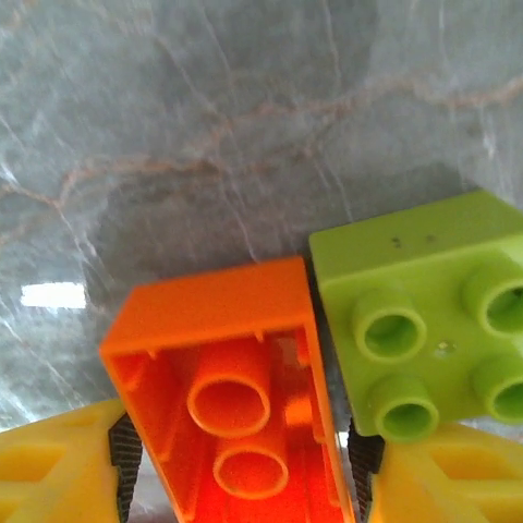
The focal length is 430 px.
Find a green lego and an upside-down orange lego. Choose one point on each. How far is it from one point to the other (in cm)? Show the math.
Green lego: pixel (440, 316), depth ≈ 6.2 cm
Upside-down orange lego: pixel (228, 349), depth ≈ 6.5 cm
Gap in the image plane ≈ 3.2 cm
Depth gap = 6.5 - 6.2 = 0.3 cm
Total distance = √(gap in the image plane² + depth gap²) = √(3.2² + 0.3²) = 3.2 cm
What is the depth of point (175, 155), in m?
0.073
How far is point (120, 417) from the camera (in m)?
0.081
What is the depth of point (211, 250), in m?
0.080
